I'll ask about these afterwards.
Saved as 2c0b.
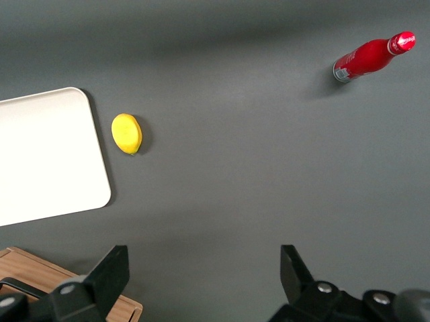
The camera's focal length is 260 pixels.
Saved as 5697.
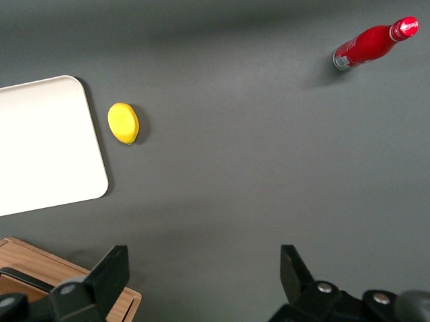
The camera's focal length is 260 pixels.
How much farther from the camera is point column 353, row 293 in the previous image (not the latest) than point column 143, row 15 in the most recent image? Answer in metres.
0.092
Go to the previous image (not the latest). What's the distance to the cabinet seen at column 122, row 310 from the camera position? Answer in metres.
0.572
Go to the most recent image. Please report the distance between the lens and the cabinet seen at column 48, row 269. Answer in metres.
0.560
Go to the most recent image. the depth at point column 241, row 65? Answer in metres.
0.544
